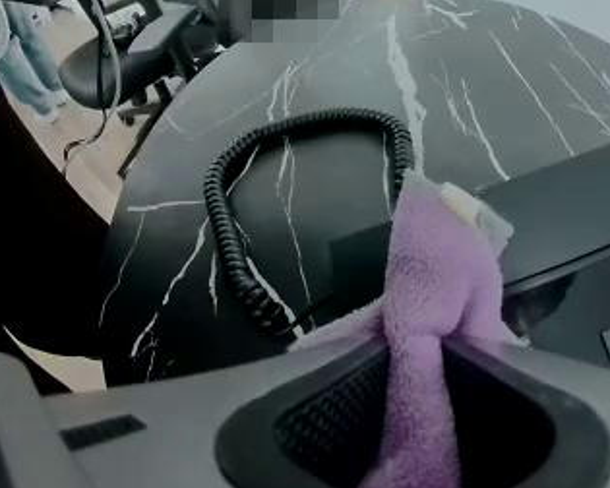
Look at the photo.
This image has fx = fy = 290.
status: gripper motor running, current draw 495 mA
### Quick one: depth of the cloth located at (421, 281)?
0.104 m

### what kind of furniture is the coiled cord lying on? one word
table

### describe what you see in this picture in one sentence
a fuzzy purple cloth is held at the gripper over a black table with white marble-like veins, with a black coiled cord on it and an office chair in the background.

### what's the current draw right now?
495 mA

